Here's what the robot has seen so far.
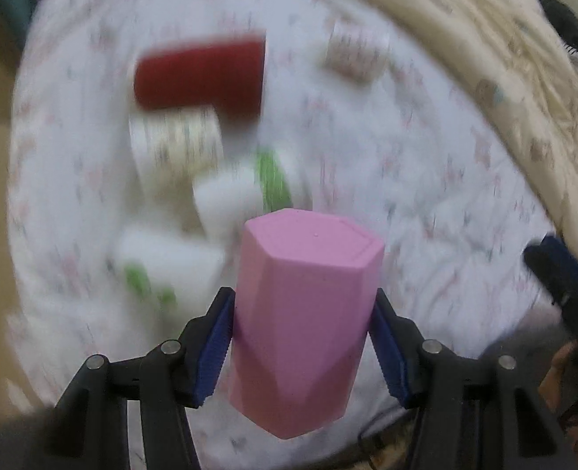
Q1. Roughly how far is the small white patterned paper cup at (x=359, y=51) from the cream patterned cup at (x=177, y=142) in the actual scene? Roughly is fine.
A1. 23 cm

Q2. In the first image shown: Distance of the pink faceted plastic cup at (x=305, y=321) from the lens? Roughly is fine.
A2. 9 cm

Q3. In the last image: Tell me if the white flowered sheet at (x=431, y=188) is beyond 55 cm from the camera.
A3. no

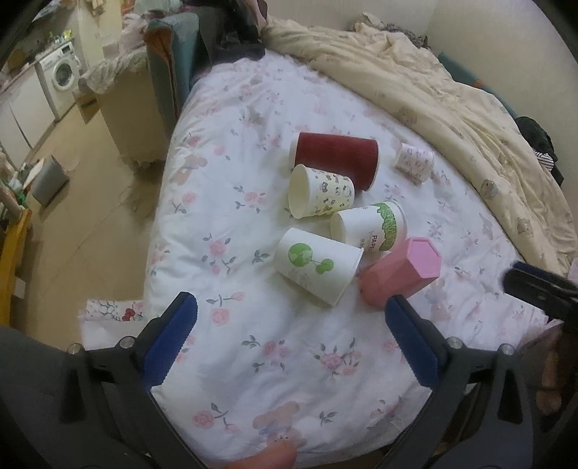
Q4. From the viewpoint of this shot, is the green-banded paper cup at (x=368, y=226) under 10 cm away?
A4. no

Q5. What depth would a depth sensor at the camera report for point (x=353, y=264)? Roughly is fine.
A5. 20 cm

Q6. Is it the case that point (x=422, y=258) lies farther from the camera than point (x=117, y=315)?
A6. no

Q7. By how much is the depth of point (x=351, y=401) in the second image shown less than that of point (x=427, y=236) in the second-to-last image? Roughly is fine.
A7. 11 cm

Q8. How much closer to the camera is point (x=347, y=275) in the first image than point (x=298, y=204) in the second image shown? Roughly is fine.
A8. 19 cm

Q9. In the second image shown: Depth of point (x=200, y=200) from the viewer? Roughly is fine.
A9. 27 cm

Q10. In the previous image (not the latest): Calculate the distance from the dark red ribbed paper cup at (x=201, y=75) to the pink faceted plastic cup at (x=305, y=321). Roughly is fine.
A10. 20 cm

